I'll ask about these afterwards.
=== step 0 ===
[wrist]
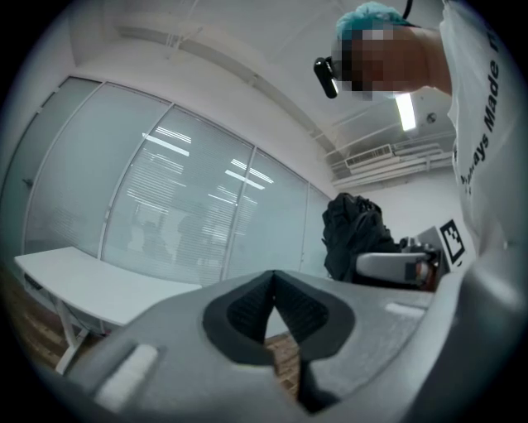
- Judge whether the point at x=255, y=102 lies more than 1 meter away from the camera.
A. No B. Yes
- B
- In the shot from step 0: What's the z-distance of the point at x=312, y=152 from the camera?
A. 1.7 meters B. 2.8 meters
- B
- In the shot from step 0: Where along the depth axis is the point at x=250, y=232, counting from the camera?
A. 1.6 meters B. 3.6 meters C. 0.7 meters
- A
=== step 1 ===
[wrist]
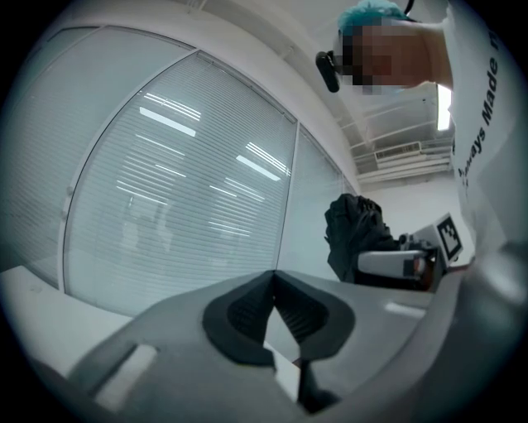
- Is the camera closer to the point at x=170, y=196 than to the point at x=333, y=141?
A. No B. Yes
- B
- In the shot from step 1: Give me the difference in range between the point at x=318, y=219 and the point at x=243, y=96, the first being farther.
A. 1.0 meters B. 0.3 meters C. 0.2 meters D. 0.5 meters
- D
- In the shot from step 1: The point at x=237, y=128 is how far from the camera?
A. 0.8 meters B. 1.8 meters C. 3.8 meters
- A
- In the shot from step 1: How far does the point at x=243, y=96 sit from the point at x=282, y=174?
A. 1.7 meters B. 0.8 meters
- B
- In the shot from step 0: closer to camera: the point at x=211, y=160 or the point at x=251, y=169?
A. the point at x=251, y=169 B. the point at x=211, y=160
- B
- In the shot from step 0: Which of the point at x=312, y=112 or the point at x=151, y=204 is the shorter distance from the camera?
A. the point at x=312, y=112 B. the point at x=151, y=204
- B
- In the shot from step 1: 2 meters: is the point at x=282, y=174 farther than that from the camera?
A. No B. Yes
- A
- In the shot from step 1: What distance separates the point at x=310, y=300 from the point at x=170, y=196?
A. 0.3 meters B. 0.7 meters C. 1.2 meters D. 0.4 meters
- B
